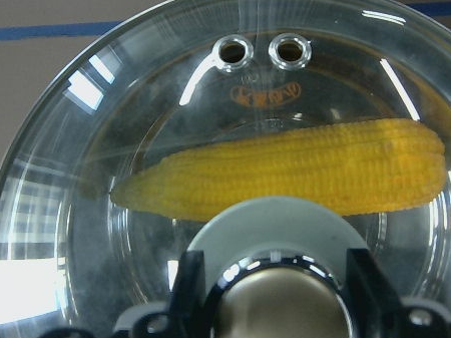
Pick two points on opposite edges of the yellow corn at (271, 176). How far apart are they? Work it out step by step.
Actual size ≈ 17.0 cm
Edges: (112, 192), (443, 159)
Size in the image = √((443 - 112)² + (192 - 159)²) = 333 px
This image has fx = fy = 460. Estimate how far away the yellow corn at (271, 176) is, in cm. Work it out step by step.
Distance = focal length × actual size / size in the image = 460 × 17.0 / 333 = 23.5 cm
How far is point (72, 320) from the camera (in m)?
0.216
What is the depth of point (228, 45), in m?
0.221
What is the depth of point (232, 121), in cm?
26.9
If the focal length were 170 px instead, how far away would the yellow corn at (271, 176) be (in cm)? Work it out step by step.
Distance = focal length × actual size / size in the image = 170 × 17.0 / 333 = 8.7 cm
